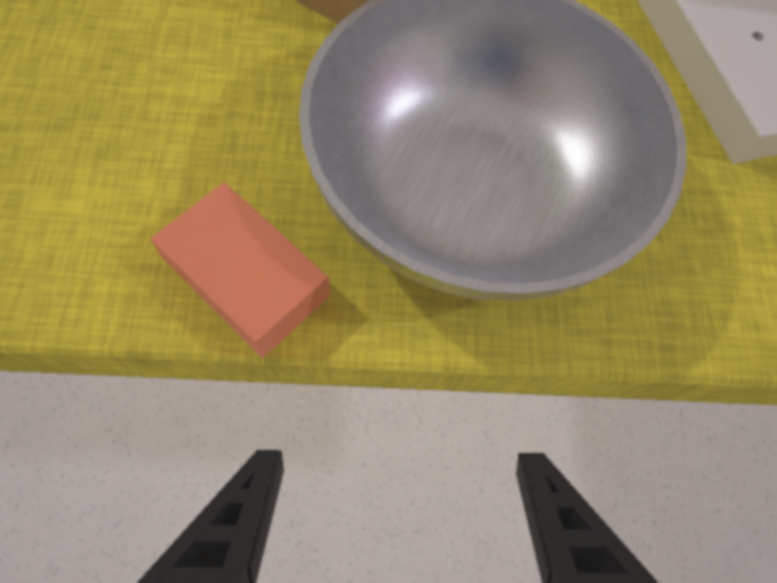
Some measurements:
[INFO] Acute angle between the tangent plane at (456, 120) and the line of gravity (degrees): 87
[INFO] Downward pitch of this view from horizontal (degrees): 67
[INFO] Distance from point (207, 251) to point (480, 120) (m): 0.121
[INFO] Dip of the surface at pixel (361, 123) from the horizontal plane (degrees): 44
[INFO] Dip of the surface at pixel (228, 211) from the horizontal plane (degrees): 0
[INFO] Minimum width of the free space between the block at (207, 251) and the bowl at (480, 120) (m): 0.015
